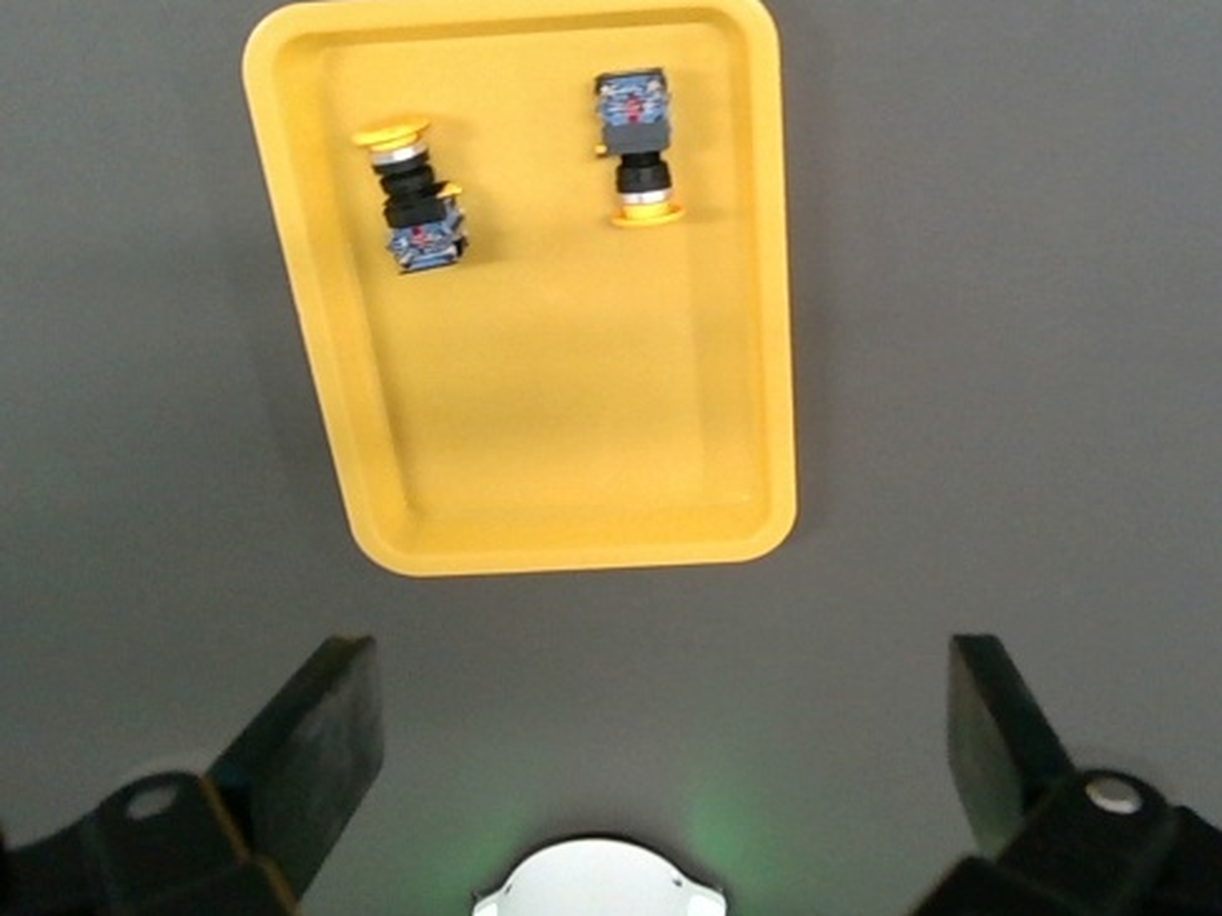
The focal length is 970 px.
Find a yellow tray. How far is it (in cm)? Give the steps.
Location: (565, 400)
Endpoints: (294, 296), (785, 263)
Span in pixels = sqrt((785 - 294)^2 + (296 - 263)^2) = 492 px
True span ≈ 26.6 cm
Distance from the camera = focal length * true span / span in pixels = 970 * 26.6 / 492 = 52.4 cm
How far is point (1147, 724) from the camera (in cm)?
67.2
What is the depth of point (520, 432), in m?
0.588
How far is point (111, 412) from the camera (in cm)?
58.6
